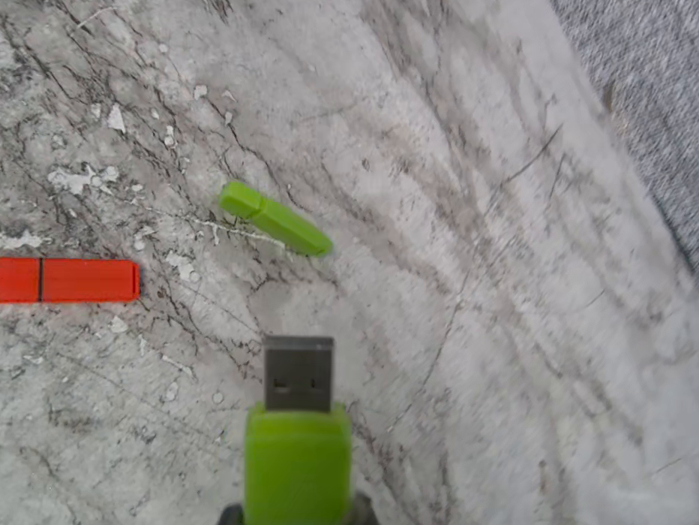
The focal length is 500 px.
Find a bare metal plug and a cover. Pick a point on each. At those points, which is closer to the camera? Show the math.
Bare metal plug: at (300, 372), depth ≈ 8.9 cm
Cover: at (16, 280), depth ≈ 20.5 cm
Compare the depths: 8.9 < 20.5
Closer to the camera: bare metal plug
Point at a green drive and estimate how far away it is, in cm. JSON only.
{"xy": [297, 490], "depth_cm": 8.5}
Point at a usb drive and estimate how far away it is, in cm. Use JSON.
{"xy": [87, 280], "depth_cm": 21.6}
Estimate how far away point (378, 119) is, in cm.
33.6
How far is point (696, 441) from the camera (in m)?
0.44
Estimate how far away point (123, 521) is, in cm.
20.9
